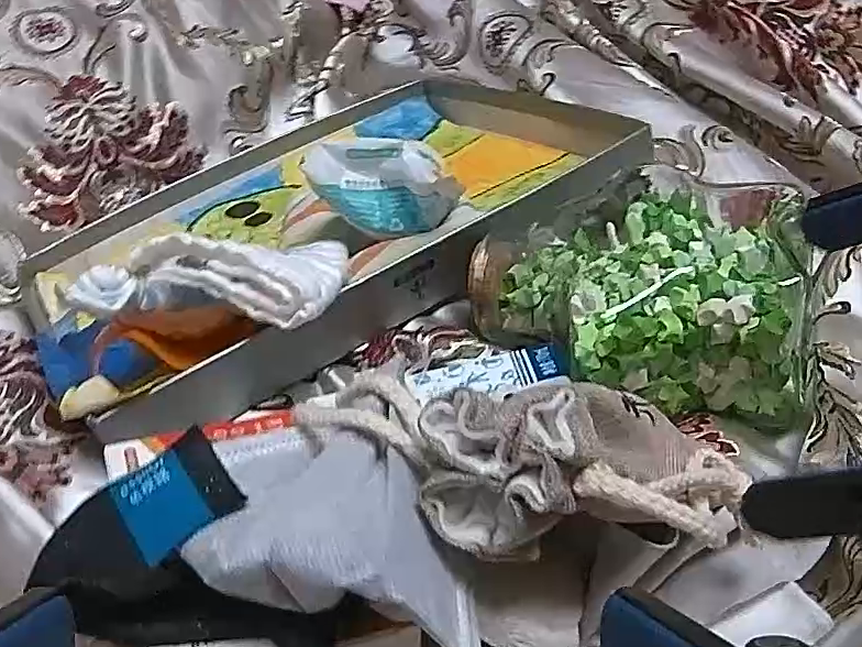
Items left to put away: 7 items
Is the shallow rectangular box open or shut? The box is open, with its contents showing.
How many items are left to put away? There are 7 items left to put away.
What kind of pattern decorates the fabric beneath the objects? It has an ornate pattern of flowers and curling scrolls.
Depth to the blue-white packet at [384, 185], please. Roughly is fine. Roughly 0.42 m.
Would you mind estimating how wide the blue-white packet at [384, 185] is? Roughly is fine. 0.05 m or so.
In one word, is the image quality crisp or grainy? Grainy
